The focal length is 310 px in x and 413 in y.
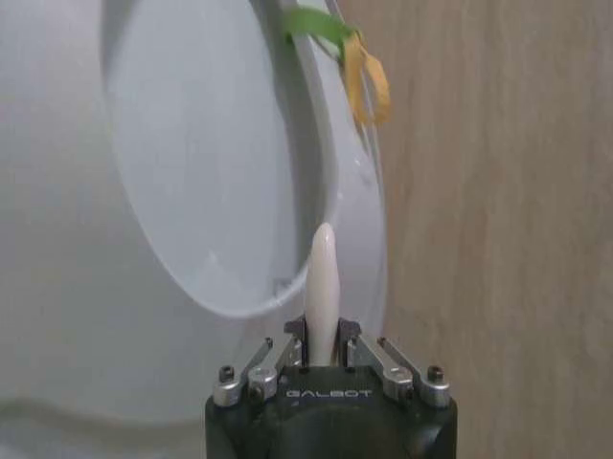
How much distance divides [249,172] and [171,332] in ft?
0.521

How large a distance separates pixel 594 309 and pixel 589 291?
0.070 feet

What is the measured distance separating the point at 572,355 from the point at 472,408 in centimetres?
17.2

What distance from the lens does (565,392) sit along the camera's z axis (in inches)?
19.13

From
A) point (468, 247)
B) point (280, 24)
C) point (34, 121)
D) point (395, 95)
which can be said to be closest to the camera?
point (34, 121)

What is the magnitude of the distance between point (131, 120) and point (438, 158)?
59.7 cm

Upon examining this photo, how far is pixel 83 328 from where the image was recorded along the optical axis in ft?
0.529

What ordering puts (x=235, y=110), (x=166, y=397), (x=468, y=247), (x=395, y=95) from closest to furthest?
(x=166, y=397) < (x=235, y=110) < (x=468, y=247) < (x=395, y=95)

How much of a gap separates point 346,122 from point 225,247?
0.562 feet

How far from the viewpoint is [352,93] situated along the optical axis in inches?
14.42

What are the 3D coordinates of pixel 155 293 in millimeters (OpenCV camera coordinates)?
(-90, 27, 185)

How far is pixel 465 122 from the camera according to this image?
636 millimetres

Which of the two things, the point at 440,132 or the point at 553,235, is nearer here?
the point at 553,235

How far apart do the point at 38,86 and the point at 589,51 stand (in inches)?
29.36

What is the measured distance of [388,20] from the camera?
0.774 meters

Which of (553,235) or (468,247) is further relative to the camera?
(468,247)

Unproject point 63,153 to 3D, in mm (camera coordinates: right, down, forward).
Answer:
(-117, -29, 149)

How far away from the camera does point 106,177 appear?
0.162m

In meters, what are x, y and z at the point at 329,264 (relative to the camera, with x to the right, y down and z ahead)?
(0.015, 0.015, 0.200)

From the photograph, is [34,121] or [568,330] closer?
[34,121]

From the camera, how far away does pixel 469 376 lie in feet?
1.878

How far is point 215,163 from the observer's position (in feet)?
0.954

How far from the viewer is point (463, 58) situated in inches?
25.90
